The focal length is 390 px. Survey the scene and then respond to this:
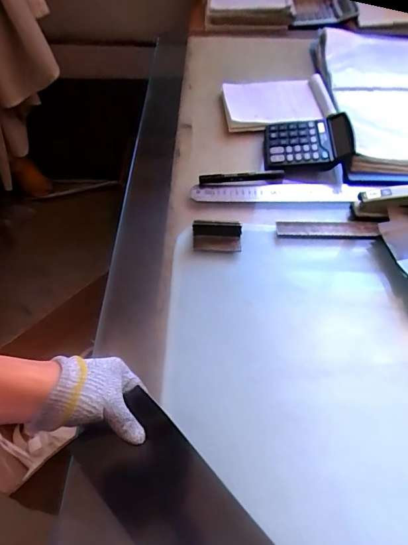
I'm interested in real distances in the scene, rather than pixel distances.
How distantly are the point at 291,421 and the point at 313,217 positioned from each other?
34.1cm

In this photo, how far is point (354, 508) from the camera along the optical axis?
40.8 centimetres

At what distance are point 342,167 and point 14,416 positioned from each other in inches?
24.52

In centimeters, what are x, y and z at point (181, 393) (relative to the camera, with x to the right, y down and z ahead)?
(-2.6, 13.8, 44.9)

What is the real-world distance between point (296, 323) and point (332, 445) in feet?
0.501

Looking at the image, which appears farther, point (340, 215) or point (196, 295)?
point (340, 215)

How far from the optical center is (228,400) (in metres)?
0.453

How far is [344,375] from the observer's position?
0.481m

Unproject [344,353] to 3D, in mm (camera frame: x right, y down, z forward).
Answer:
(178, 103, 498)

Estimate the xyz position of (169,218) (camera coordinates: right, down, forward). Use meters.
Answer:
(-0.055, -0.086, 0.629)

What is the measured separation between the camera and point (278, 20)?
1.248 meters

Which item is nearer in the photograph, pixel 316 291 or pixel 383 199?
pixel 316 291

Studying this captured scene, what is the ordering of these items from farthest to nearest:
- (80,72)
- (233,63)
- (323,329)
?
(80,72) → (233,63) → (323,329)

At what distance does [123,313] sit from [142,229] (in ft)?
0.472

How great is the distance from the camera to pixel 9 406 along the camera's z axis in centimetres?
33.3

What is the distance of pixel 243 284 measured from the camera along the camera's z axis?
54.8 cm

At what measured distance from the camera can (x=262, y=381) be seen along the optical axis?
47.0 centimetres

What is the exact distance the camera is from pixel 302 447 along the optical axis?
43.6 centimetres

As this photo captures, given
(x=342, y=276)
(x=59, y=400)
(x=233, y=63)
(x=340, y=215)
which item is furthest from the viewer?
(x=233, y=63)

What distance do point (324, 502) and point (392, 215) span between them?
42.3 cm

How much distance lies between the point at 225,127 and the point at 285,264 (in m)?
0.367

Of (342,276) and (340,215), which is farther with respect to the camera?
(340,215)

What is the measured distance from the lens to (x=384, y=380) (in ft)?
1.575
